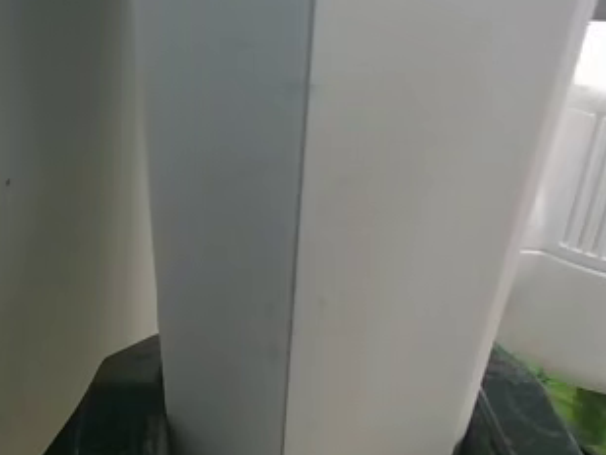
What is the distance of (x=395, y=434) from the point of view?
2.69 inches

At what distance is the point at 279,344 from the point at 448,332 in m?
0.01

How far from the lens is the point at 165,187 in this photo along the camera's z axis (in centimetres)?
6.0

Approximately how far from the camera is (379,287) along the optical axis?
2.42 inches

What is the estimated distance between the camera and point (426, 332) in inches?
2.52

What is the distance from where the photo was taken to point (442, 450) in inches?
2.77

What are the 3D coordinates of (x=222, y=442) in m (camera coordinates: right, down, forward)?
(-0.007, 0.019, 0.068)

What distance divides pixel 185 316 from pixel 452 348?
22 millimetres

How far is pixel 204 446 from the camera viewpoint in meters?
0.07

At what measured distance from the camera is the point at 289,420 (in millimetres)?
66

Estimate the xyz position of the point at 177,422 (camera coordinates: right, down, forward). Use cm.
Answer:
(-1.2, 1.8, 7.0)

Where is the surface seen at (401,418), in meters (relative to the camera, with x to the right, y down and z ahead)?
(0.008, 0.017, 0.067)

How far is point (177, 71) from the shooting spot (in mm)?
57

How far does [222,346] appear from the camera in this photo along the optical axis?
0.06 metres

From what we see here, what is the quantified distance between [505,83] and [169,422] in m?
0.04
